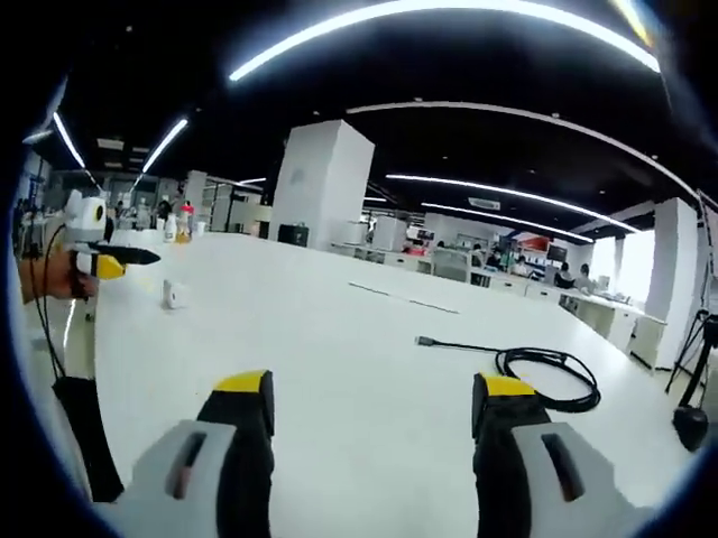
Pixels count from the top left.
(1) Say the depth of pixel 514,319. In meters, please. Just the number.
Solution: 0.510
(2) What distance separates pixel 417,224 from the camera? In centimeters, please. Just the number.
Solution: 574.5
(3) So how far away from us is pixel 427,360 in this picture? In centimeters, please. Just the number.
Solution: 27.1
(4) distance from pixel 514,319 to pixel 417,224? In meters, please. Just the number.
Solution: 5.455
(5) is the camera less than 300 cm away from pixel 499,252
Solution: No.
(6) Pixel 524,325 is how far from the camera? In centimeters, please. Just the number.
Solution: 47.1
